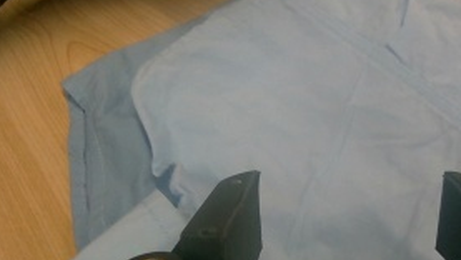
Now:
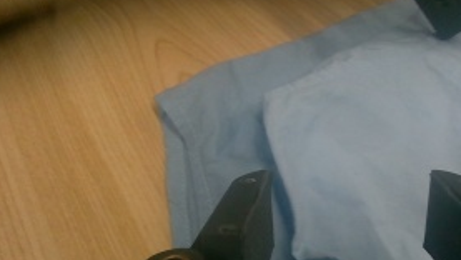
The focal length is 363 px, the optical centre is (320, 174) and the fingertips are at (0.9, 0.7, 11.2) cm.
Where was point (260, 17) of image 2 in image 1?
[156, 12]
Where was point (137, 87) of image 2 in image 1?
[50, 79]
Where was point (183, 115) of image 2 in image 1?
[82, 91]
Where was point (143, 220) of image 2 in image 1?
[49, 171]
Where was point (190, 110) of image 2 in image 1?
[87, 87]
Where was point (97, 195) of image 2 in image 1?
[14, 160]
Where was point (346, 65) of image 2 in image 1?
[203, 27]
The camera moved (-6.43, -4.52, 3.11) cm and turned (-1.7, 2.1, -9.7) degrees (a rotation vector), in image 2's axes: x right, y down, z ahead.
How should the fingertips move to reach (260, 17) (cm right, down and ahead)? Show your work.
Same point in image 1: (156, 12)
Lens distortion: small
With the camera's turn undone = (156, 12) rotated by (1.7, -2.1, 9.7) degrees = (169, -31)
Disparity in x = 169 - 260 = -91 px
Pixels from centre = 169 - 320 = -151 px
Depth = (focal length * move right - pixels from centre * move ahead) / disparity = (363 * (-6.43) - (-151) * 3.11) / (-91) = (-2334.09 - (-469.61)) / (-91) = -1864.48 / (-91) = 20.5 cm
Right of the camera = (x - centre x) * depth / focal length = (260 - 320) * 20.5 / 363 = -3.4 cm
Down from the camera = (y - centre y) * depth / focal length = (17 - 174) * 20.5 / 363 = -8.9 cm
From the fingertips = (right, down, depth) - fingertips = (-3.4, -8.9, 20.5) - (0.9, 0.7, 11.2) = (-4.3, -9.6, 9.3) cm
Between the fingers? no
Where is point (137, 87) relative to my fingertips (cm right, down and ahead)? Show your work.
Same point in image 1: (50, 79)
Lens distortion: small
With the camera's turn undone = (50, 79) rotated by (1.7, -2.1, 9.7) degrees = (48, 17)
Disparity in x = 48 - 137 = -89 px
Pixels from centre = 48 - 320 = -272 px
Depth = (focal length * move right - pixels from centre * move ahead) / disparity = (363 * (-6.43) - (-272) * 3.11) / (-89) = (-2334.09 - (-845.92)) / (-89) = -1488.17 / (-89) = 16.7 cm
Right of the camera = (x - centre x) * depth / focal length = (137 - 320) * 16.7 / 363 = -8.4 cm
Down from the camera = (y - centre y) * depth / focal length = (87 - 174) * 16.7 / 363 = -4.0 cm
From the fingertips = (right, down, depth) - fingertips = (-8.4, -4.0, 16.7) - (0.9, 0.7, 11.2) = (-9.3, -4.7, 5.5) cm
Between the fingers? no
